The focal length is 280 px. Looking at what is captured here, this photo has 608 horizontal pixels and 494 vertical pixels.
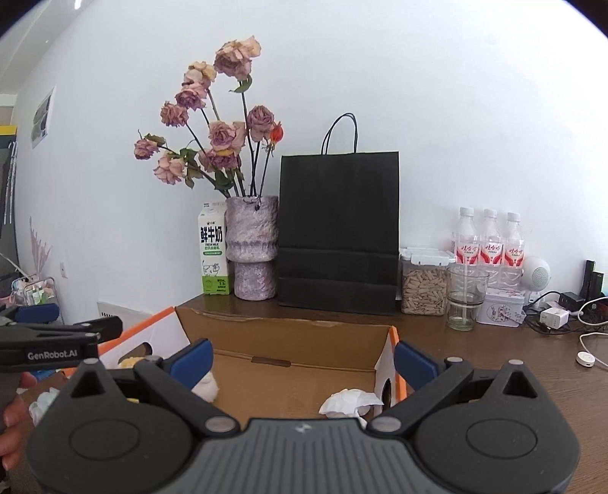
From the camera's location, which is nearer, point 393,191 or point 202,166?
point 393,191

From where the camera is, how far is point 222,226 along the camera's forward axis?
68.1 cm

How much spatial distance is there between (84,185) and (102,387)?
1397 millimetres

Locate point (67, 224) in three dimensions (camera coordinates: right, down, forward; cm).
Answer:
(-124.6, -26.5, 107.8)

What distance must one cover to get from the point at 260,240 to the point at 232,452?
60.3 centimetres

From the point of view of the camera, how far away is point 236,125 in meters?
0.508

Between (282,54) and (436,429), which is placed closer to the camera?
(436,429)

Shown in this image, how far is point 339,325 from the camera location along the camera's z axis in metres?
0.363

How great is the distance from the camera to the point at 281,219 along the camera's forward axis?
60.8 centimetres

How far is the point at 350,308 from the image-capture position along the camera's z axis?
59.7 cm

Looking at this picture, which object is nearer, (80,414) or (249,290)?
(80,414)

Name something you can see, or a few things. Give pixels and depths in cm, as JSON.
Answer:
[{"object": "table", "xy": [513, 353], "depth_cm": 37.3}, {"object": "crumpled white tissue", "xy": [350, 405], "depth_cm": 26.6}]

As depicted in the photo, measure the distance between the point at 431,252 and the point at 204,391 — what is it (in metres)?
0.515

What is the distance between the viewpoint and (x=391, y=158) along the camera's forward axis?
499 millimetres

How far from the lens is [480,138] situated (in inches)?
20.64

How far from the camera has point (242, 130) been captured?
50.7 cm

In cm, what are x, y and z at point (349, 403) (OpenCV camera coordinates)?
(4.6, 13.3, 26.8)

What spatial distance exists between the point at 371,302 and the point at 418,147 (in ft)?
1.248
